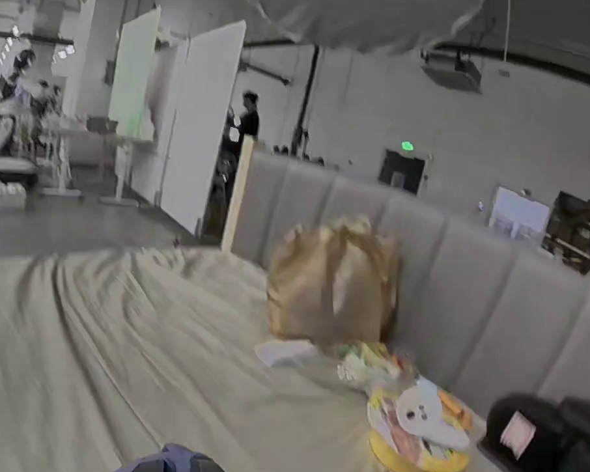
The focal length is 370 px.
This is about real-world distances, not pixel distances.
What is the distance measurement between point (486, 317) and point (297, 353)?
399mm

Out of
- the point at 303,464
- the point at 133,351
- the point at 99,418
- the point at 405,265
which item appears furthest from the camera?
the point at 405,265

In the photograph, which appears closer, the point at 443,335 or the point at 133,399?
the point at 133,399

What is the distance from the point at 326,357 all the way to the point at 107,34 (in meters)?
5.860

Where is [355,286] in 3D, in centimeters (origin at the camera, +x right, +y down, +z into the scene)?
(12.6, 9.8, 76.0)

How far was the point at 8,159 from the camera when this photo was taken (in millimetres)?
2866

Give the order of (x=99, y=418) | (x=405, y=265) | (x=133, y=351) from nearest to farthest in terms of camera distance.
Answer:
(x=99, y=418), (x=133, y=351), (x=405, y=265)

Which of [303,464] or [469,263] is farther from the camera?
[469,263]

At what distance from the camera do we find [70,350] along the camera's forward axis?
0.505 meters

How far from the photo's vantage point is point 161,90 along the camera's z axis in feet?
11.560

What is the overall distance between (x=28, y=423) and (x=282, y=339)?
1.698ft

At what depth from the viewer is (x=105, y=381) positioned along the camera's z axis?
18.58 inches

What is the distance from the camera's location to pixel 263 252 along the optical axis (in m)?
1.091

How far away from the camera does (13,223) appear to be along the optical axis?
226.5 centimetres

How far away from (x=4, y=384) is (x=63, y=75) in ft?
21.955

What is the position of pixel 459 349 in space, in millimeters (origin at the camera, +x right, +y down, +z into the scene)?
(358, 216, 730)

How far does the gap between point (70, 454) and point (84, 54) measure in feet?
19.087

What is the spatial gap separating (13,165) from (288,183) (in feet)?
10.590

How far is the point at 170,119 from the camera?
3321mm

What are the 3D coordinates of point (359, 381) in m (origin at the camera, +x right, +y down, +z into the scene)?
(0.124, 0.250, 0.629)

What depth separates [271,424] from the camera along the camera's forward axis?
1.702ft

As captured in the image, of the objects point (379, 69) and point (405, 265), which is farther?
point (379, 69)

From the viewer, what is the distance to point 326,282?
2.471 feet
